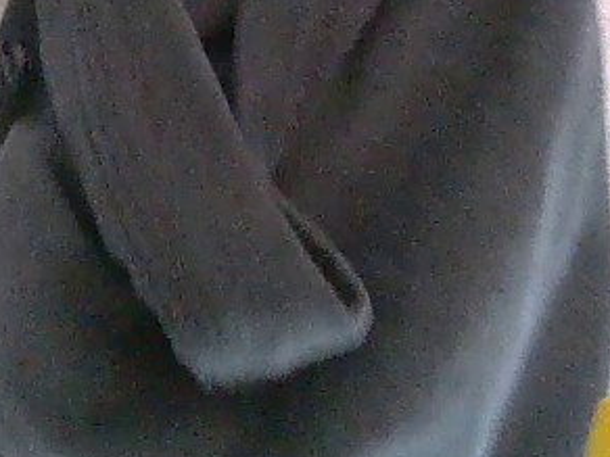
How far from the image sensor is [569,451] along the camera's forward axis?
0.197 m

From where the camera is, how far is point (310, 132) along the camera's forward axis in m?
0.172

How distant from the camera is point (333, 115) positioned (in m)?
0.174

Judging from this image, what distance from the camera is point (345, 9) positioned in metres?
0.173

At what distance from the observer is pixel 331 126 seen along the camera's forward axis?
173 millimetres
